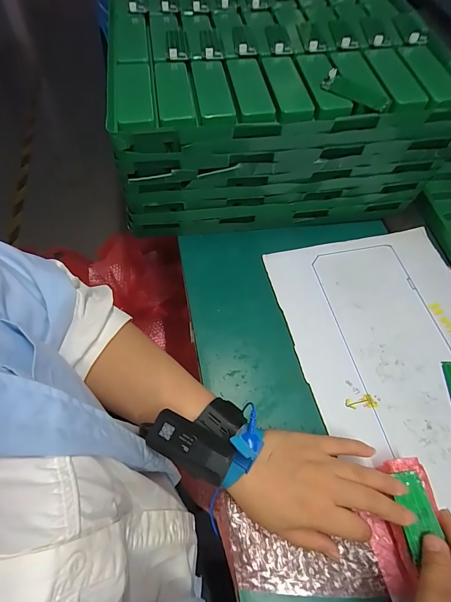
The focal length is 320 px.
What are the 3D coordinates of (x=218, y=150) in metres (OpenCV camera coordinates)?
(-0.010, -0.154, 0.345)

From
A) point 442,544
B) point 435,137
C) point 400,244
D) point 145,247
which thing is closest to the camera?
point 442,544

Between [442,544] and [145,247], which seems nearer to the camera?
[442,544]

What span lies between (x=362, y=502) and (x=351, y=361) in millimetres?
152

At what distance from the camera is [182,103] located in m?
0.42

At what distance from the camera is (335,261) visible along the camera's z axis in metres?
0.44

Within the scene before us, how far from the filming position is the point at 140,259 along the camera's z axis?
117.7 cm

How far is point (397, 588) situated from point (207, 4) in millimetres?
670

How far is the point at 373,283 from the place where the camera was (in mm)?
423

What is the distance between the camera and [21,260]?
0.901 feet

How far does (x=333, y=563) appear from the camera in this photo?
0.26 metres

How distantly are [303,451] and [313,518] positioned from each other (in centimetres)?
5.0

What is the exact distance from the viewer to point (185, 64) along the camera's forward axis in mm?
386

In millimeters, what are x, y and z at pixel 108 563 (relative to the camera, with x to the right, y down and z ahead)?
(-64, 143, 156)

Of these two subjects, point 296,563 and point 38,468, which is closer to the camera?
point 38,468

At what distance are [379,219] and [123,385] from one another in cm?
42.5

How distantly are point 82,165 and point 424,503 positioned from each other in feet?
6.02

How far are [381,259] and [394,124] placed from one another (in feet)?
0.53

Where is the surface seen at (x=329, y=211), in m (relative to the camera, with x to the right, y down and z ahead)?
(0.141, -0.119, 0.452)

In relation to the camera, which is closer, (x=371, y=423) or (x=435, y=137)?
(x=371, y=423)

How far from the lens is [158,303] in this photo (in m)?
1.03

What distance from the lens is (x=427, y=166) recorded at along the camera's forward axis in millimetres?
413

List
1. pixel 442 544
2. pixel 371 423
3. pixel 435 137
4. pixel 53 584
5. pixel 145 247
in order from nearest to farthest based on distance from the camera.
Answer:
pixel 53 584
pixel 442 544
pixel 371 423
pixel 435 137
pixel 145 247
